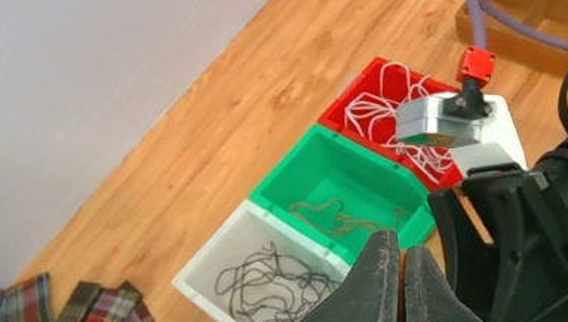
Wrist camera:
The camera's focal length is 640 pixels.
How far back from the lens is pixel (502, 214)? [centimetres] Around 34.3 centimeters
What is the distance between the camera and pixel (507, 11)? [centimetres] Around 86.7 centimeters
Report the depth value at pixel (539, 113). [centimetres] Around 76.2 centimeters
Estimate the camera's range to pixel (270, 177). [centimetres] Around 73.5 centimeters
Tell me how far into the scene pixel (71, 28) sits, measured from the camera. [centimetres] Around 81.4 centimeters
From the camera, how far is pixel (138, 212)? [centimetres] Around 87.3 centimeters
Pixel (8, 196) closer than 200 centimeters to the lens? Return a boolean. True
